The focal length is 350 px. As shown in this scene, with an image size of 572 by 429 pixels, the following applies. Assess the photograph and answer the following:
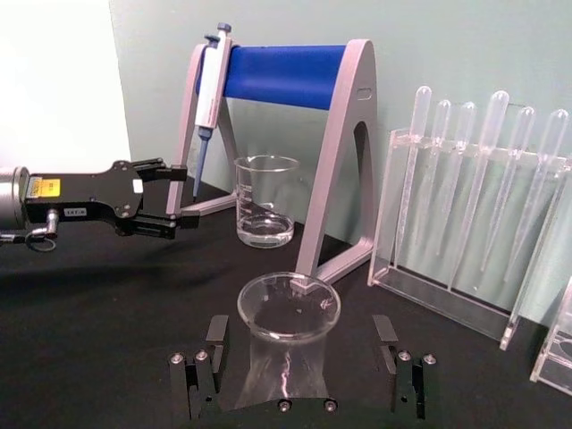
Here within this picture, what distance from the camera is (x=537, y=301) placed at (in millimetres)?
371

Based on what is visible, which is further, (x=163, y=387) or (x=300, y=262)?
(x=300, y=262)

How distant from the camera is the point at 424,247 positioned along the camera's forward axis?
0.44 meters

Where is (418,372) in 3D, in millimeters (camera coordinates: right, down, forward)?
(51, 60, 133)

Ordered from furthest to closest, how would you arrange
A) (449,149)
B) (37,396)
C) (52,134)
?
(52,134) > (449,149) > (37,396)

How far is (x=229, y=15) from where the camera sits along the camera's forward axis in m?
0.59

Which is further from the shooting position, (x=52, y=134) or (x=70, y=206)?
(x=52, y=134)

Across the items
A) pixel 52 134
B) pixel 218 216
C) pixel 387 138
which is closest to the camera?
pixel 387 138

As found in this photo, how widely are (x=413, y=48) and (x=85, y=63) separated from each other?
0.85 metres

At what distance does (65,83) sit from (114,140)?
18.4cm

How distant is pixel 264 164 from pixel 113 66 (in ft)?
2.19

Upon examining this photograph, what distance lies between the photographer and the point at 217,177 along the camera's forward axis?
73.8 cm

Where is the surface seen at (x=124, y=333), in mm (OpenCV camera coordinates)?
(-153, 115, 337)

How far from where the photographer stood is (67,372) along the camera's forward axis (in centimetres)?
29.3

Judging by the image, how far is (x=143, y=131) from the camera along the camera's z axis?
94.5 centimetres

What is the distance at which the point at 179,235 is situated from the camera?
53.1cm

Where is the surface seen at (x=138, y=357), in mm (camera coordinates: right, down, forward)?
(-129, 127, 311)

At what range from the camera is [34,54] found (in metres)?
0.82

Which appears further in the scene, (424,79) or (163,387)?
(424,79)

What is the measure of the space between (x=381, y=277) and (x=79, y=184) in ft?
1.13

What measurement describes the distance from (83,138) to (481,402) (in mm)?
1037

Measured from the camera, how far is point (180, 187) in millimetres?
562

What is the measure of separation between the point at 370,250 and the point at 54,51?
0.89 m
